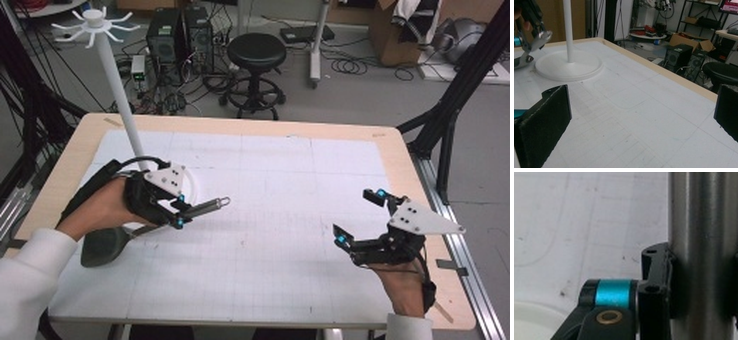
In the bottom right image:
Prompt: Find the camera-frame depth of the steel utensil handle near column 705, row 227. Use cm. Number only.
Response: 7.8

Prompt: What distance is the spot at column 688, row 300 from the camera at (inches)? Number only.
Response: 3.3

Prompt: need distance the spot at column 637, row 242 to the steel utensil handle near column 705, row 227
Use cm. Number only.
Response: 15.6

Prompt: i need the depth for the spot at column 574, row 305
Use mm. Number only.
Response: 233

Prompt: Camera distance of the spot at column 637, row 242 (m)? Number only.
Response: 0.234

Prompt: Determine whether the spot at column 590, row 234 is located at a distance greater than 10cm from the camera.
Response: Yes.

